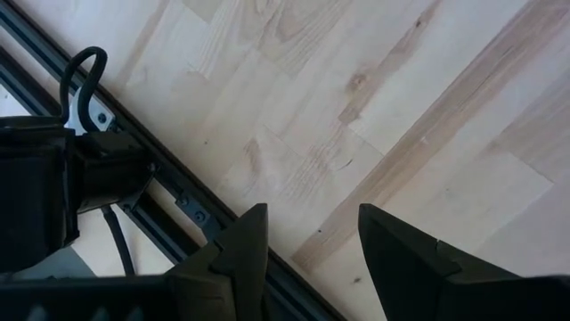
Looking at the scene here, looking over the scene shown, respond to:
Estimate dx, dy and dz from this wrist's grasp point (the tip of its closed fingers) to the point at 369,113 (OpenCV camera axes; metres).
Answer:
(0.052, -0.057, 0.109)

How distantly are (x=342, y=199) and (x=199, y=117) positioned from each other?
0.147 m

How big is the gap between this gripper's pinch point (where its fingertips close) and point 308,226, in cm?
14.0

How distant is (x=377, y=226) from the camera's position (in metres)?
0.088

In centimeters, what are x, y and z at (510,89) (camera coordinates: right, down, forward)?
(14.8, -4.9, 18.9)

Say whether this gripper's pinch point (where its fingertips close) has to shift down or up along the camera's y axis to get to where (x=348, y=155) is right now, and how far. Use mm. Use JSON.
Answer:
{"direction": "up", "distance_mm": 25}

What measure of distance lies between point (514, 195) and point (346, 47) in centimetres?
15.8

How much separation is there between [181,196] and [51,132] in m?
0.113

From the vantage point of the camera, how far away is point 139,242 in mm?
299

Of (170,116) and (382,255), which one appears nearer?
(382,255)

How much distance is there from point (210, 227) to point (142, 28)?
7.81 inches

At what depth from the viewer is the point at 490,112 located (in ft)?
0.638

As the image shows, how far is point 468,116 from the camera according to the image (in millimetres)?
199

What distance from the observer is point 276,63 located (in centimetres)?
23.6

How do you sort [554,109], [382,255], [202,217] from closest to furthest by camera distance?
1. [382,255]
2. [554,109]
3. [202,217]

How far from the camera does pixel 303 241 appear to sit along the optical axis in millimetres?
248

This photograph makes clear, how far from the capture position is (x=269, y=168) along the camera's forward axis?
249mm

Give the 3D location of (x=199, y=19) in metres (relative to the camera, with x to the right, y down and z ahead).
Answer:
(-0.078, -0.127, 0.253)

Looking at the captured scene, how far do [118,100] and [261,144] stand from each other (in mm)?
162

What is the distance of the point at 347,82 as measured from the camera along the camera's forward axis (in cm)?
22.1

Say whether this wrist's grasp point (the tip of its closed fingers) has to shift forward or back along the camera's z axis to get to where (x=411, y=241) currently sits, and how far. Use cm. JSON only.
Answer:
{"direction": "back", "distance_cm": 3.6}

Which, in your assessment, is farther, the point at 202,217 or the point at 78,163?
the point at 202,217

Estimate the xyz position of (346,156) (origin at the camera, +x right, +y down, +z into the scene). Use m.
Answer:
(0.047, -0.005, 0.228)

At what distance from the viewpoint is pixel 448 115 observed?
20.3 centimetres

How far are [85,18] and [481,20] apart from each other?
35.6cm

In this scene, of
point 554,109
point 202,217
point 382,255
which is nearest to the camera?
point 382,255

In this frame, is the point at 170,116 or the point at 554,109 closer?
the point at 554,109
